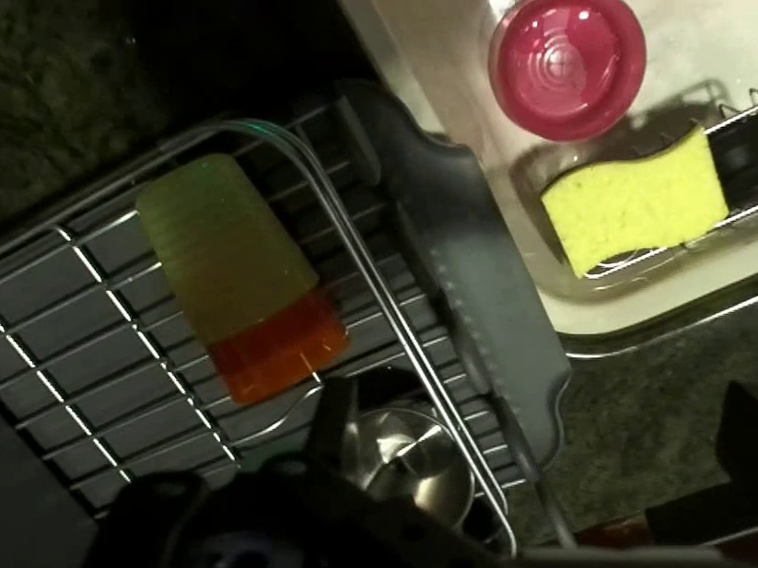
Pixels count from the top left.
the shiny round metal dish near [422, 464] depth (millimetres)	435
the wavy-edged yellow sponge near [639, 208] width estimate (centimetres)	6.9
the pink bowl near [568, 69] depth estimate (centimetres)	58.6
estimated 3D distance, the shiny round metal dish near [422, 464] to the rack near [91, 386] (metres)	0.240
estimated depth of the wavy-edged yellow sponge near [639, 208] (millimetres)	475
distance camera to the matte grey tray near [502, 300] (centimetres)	43.6
